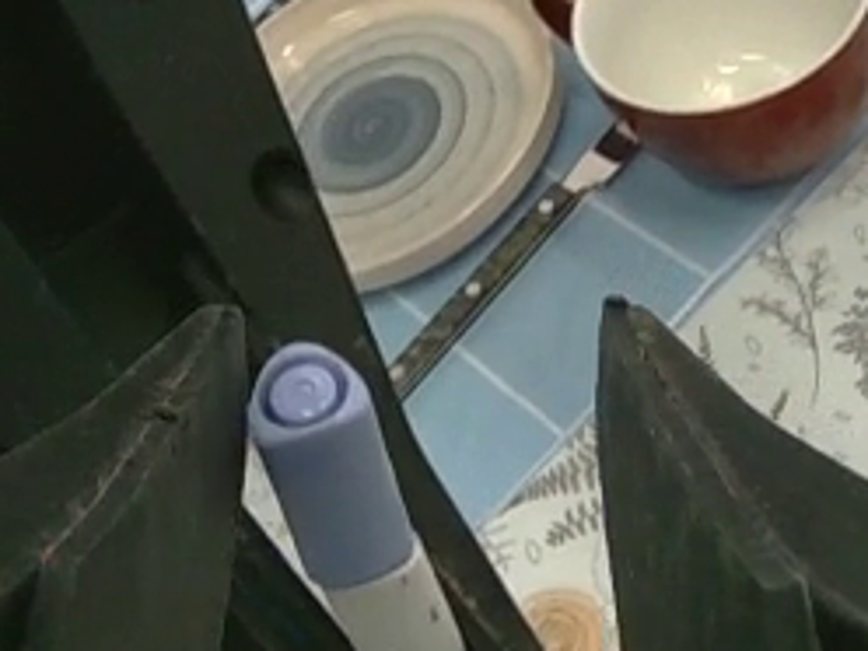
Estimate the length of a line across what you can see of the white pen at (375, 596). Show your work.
True size: about 1.2 cm
Edges: (334, 614), (431, 574)
Size in pixels = sqrt((431 - 334)^2 + (614 - 574)^2) = 105 px
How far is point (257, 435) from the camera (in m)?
0.141
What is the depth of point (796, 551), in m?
0.081
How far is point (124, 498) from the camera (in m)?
0.092
